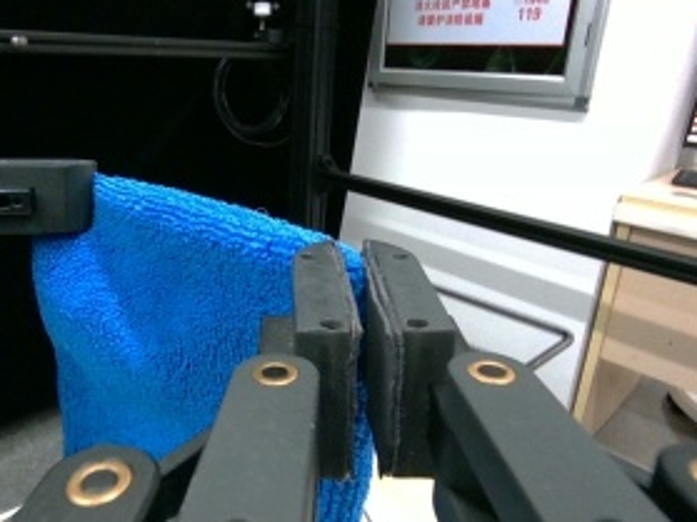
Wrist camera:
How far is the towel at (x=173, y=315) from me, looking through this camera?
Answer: 6.5in
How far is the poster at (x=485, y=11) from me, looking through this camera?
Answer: 51.9in
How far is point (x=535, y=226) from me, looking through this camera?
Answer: 42.5in
